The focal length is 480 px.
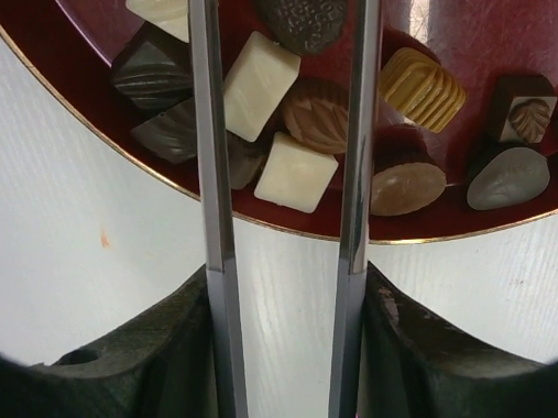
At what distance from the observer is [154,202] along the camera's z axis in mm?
220

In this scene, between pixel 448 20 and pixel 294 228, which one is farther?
pixel 294 228

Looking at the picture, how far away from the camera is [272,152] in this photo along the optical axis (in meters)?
0.18

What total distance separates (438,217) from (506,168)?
1.34 inches

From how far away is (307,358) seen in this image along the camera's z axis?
0.966 feet

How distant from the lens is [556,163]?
7.76 inches

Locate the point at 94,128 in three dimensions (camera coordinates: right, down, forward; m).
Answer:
(-0.063, -0.028, 0.164)

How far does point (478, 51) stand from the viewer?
0.18 metres

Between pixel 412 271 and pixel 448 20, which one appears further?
pixel 412 271

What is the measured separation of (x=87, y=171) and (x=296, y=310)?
0.13m

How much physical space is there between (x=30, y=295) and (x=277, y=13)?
19.6 cm

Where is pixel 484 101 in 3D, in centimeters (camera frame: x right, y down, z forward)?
(8.4, -4.4, 19.0)

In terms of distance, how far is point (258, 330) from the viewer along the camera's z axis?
0.28m

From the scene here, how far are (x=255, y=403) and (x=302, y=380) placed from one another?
0.04 m

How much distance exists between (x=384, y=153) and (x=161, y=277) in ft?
0.43

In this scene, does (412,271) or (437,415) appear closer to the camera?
(437,415)

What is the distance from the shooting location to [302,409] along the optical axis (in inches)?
12.97

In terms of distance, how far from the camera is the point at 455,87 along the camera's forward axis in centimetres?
16.1

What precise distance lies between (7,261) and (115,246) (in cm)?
5.4

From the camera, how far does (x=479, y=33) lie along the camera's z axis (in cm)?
17.3

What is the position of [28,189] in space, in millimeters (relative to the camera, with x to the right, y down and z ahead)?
(-111, -9, 213)

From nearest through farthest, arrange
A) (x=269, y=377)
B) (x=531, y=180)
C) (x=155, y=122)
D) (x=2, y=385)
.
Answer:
(x=2, y=385), (x=155, y=122), (x=531, y=180), (x=269, y=377)

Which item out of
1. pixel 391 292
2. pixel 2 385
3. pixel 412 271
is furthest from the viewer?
pixel 412 271
